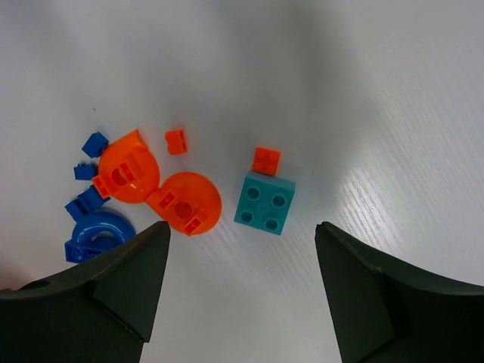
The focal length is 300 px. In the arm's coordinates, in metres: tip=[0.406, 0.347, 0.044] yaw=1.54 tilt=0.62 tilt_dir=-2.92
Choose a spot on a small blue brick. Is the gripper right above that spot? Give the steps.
Small blue brick: at (96, 144)
Going straight down, the gripper lands at: (253, 203)
Error right in the picture ≈ -0.114 m
Error up in the picture ≈ 0.034 m
Picture right, in the arm's axes = (cos(yaw), sin(yaw)) = (cos(1.54), sin(1.54)) = (0.031, 1.000)
Picture up, in the arm's axes = (-sin(yaw), cos(yaw)) = (-1.000, 0.031)
Move = error right · picture right + error up · picture up = -0.114 · (0.031, 1.000) + 0.034 · (-1.000, 0.031) = (-0.038, -0.113) m
Target = tip + move = (0.406, 0.347) + (-0.038, -0.113) = (0.368, 0.234) m
Length of the move = √((-0.038)² + (-0.113)²) = 0.119 m
Lined up (within 0.02 m)? 0.119 ≥ 0.02, so no
